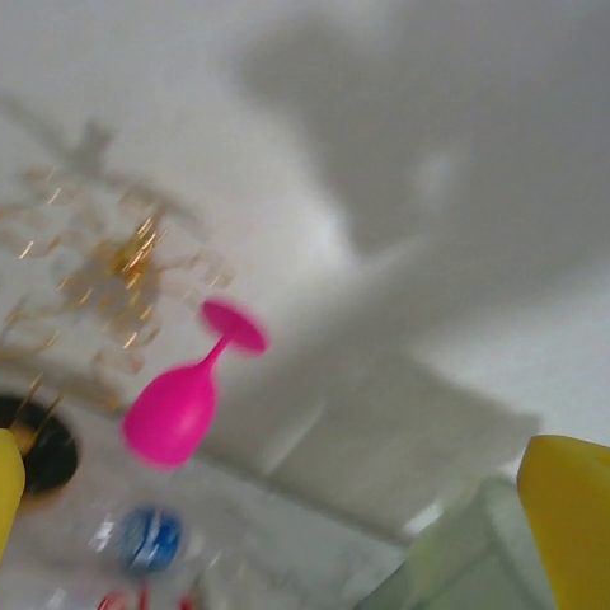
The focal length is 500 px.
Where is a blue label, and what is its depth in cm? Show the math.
Pixel: (153, 530)
Edges: (151, 507), (151, 571)
Size in pixels = 571 - 507 = 64 px
Physical size ~ 6.6 cm
Distance = focal length * physical size / size in pixels = 500 * 6.6 / 64 = 51.6 cm
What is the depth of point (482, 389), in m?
0.763
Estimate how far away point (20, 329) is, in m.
0.667
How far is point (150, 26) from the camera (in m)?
0.501
